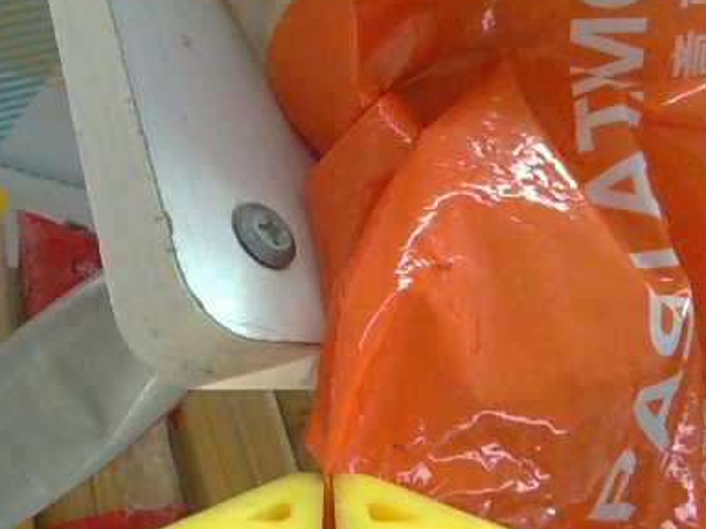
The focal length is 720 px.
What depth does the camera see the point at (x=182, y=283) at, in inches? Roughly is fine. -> 4
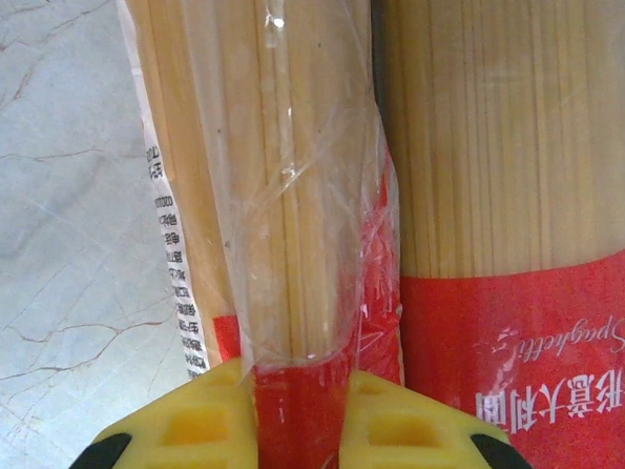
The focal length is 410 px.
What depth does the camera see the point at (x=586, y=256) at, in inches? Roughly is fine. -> 4
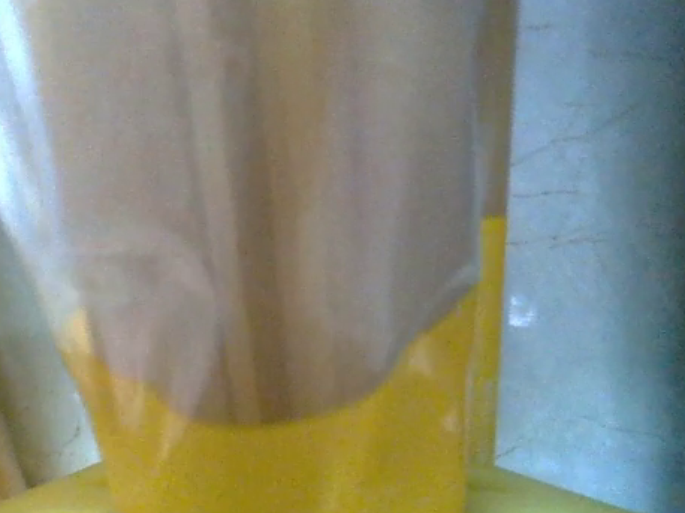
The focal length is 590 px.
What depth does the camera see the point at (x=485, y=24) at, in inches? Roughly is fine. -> 3
